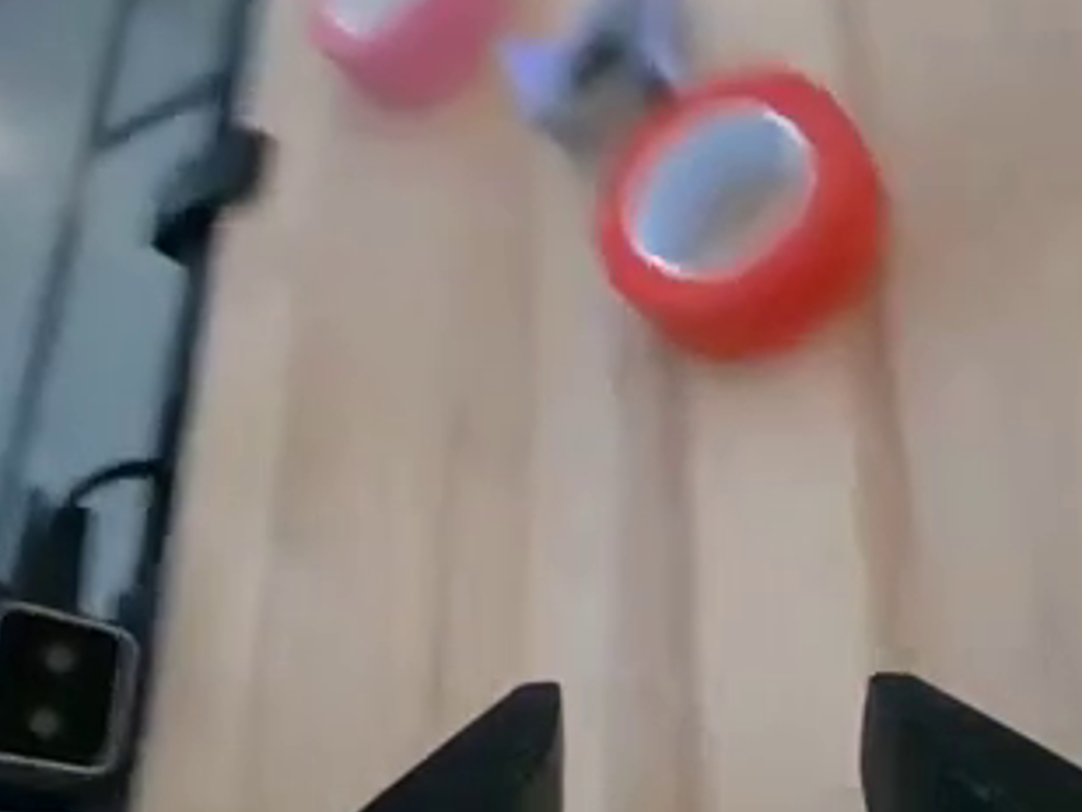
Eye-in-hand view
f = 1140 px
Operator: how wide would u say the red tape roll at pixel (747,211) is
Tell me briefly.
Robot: I'd put it at 5.9 cm.
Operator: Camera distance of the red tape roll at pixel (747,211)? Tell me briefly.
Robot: The red tape roll at pixel (747,211) sits about 25.0 cm away.
